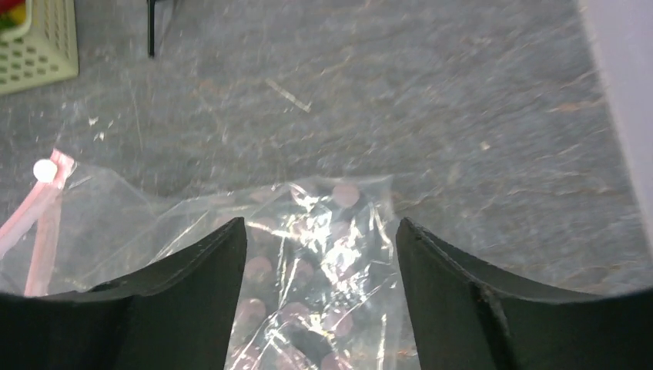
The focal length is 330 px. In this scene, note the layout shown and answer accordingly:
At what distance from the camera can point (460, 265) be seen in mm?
91

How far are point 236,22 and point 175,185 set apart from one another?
0.230m

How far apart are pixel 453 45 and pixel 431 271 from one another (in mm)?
394

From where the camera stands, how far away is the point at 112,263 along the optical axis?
33.2 cm

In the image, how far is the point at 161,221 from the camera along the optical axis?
1.131 feet

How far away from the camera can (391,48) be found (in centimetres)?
41.4

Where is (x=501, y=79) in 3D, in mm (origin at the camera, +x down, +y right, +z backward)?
(-127, 212, -396)

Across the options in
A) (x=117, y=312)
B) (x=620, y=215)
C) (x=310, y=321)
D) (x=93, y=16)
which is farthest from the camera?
(x=93, y=16)

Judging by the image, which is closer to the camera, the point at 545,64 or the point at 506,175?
the point at 506,175

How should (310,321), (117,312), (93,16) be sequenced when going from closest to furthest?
(117,312) < (310,321) < (93,16)

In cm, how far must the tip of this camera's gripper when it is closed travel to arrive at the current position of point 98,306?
10.3

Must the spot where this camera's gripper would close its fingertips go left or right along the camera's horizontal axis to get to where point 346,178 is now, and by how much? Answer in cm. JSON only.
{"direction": "right", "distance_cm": 2.4}

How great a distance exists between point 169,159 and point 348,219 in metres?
0.209

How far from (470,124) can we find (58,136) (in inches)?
18.64

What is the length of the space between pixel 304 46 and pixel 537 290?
40.5 centimetres

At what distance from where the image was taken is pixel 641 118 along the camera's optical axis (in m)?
0.377

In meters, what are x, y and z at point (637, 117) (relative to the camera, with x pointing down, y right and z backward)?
(-0.078, 0.357, -0.377)

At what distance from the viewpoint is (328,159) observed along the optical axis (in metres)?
0.365

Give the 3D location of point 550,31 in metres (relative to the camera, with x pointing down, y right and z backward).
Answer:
(-0.196, 0.287, -0.419)

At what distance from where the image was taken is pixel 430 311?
10.3cm

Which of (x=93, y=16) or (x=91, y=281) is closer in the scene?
(x=91, y=281)

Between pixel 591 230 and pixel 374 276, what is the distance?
226mm

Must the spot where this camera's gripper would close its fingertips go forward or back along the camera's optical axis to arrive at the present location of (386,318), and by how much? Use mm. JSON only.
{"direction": "forward", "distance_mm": 161}

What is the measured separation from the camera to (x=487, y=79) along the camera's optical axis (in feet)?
1.301

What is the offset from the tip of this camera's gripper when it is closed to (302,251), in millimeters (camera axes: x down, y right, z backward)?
(48, -21, -182)

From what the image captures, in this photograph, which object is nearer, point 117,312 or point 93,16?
point 117,312

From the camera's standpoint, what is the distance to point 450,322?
0.285ft
